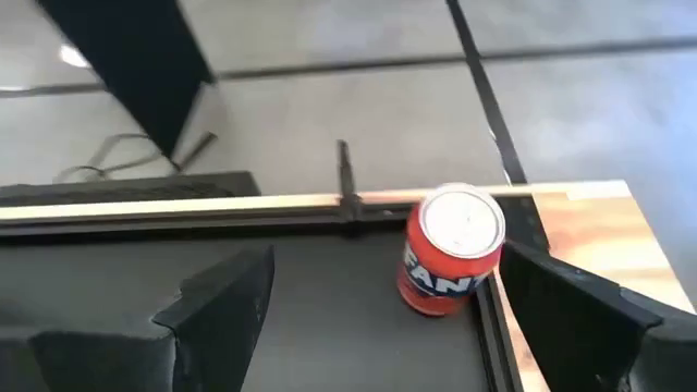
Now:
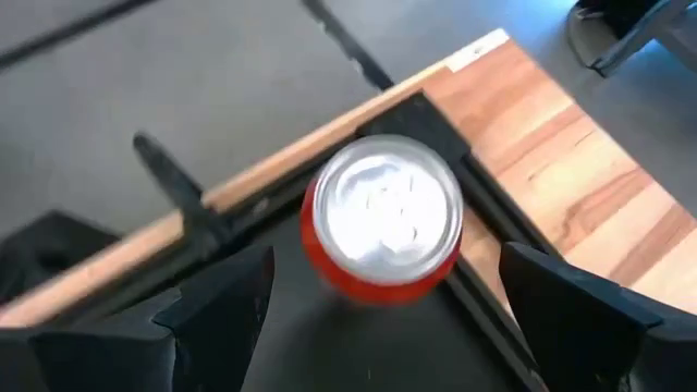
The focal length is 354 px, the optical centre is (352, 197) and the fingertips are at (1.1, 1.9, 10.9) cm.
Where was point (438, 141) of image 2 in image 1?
[526, 232]
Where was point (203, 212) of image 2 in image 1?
[351, 199]
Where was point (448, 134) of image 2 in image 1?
[535, 231]
